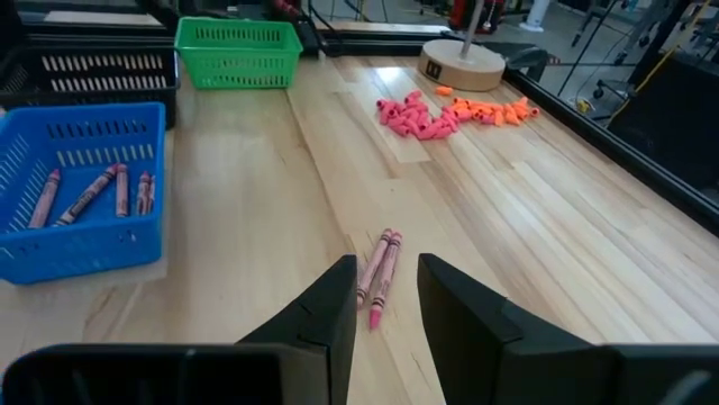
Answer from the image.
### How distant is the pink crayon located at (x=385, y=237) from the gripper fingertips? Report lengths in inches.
8.0 inches

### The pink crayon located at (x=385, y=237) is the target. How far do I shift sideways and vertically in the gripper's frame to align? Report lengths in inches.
right by 0.5 inches, down by 3.1 inches

